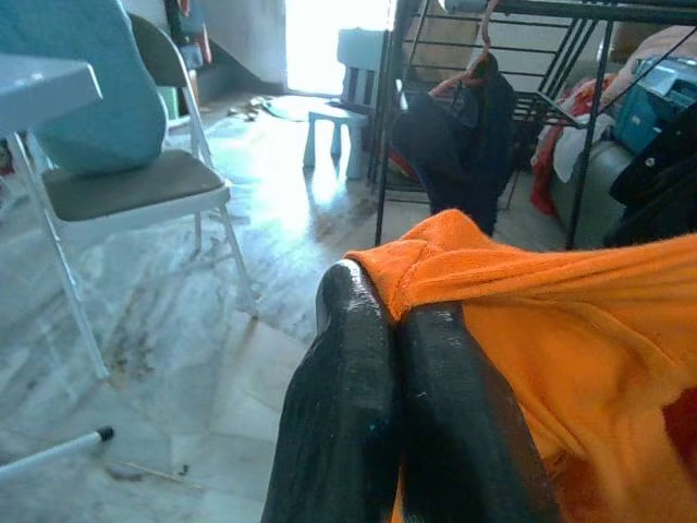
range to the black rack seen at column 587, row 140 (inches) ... 48.5
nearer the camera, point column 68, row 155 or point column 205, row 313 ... point column 68, row 155
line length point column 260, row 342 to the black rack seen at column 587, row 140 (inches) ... 41.6
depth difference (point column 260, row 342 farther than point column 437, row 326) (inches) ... 43.1
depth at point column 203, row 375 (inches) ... 41.9
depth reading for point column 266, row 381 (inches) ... 41.9
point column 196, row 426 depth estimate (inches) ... 37.4
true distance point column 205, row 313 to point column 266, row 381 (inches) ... 12.0
